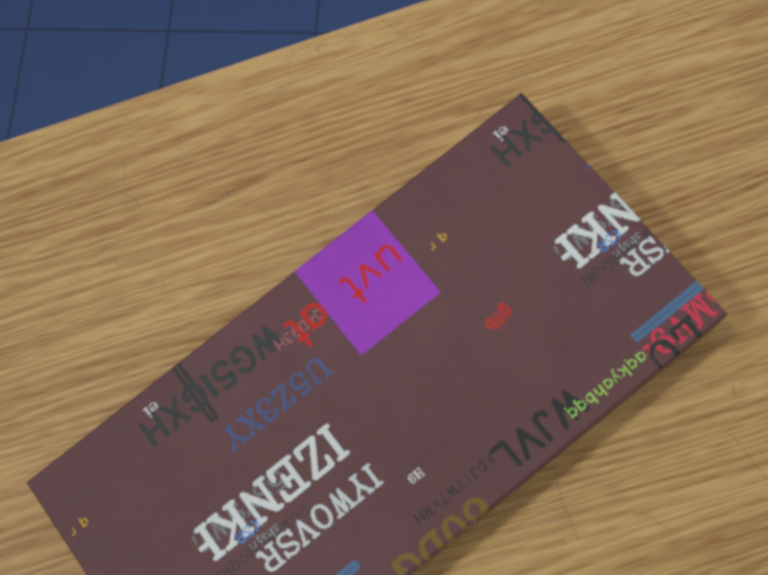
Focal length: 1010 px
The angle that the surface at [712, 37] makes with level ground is 0°.
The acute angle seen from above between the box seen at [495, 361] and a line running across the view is 38°.
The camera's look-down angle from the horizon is 75°.
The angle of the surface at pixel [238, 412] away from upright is 90°.
